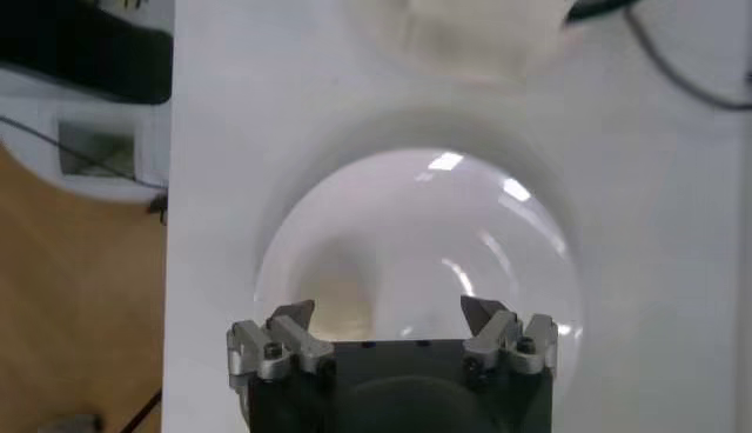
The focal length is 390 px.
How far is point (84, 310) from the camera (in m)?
1.11
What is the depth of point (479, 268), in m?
0.39
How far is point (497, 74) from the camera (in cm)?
39.9
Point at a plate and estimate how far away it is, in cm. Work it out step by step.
Position in the image: (417, 235)
Edges: (279, 231), (573, 270)
Apparent size = √((573 − 279)² + (270 − 231)²) = 297 px
True size ≈ 29.0 cm
Depth = focal length × true size ÷ apparent size = 390 × 29.0 ÷ 297 = 38.1 cm
